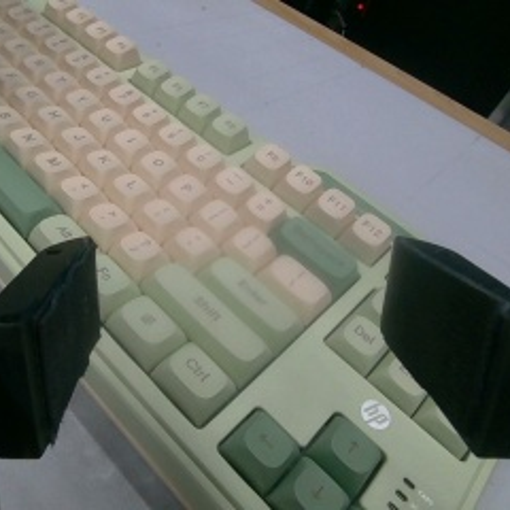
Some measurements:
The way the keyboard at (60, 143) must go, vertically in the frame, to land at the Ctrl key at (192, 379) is down.
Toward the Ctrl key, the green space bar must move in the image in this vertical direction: down.
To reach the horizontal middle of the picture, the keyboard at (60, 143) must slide right.
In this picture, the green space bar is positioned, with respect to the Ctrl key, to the left.
